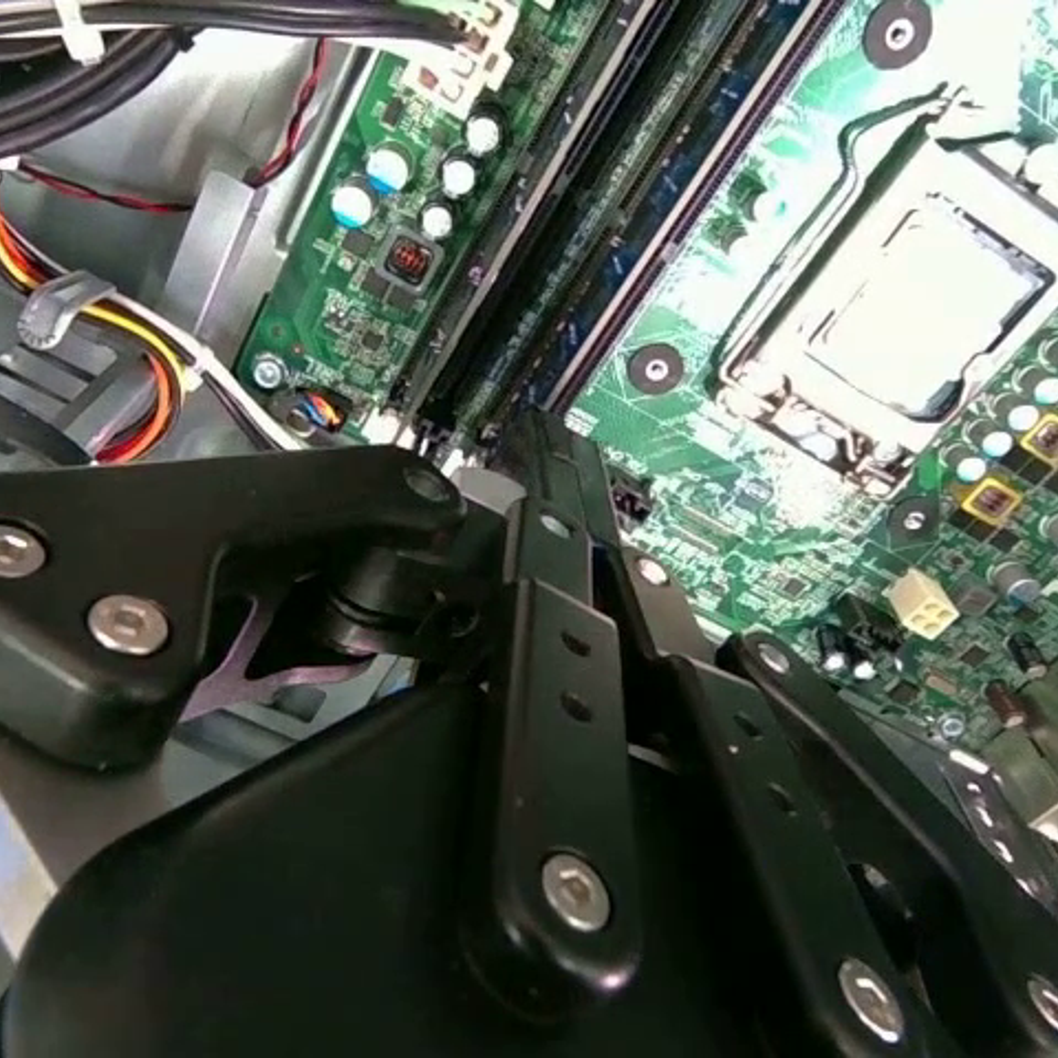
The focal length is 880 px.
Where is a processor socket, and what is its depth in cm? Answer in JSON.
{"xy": [929, 281], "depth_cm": 17.4}
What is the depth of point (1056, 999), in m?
0.077
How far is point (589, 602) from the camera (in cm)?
10.6
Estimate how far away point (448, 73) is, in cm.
14.0
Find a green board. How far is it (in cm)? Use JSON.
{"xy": [344, 340], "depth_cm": 19.2}
